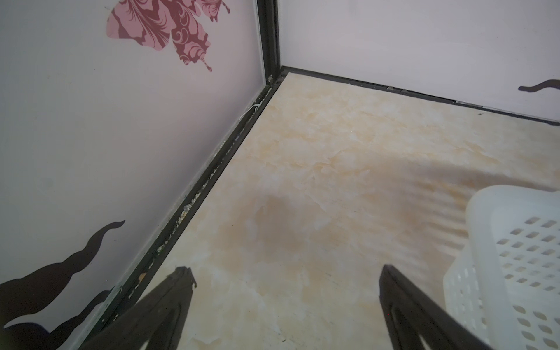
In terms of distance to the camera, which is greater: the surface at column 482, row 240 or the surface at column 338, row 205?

surface at column 338, row 205

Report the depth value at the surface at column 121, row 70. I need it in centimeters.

19.6

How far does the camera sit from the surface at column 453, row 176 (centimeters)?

27.1

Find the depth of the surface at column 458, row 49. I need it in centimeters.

32.9

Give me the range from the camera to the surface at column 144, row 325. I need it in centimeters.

6.5

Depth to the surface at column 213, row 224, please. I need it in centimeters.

24.6

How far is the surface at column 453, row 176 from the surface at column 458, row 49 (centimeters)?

21.5

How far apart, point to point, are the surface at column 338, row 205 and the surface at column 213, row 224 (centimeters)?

16.1

